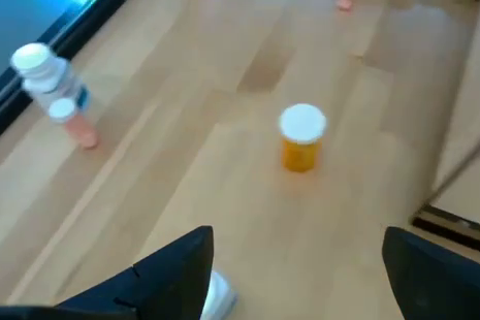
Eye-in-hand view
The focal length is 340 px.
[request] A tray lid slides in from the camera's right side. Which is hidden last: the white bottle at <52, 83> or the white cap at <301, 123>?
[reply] the white bottle
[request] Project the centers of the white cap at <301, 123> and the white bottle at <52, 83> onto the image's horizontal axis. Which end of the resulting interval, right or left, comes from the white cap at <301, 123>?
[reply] right
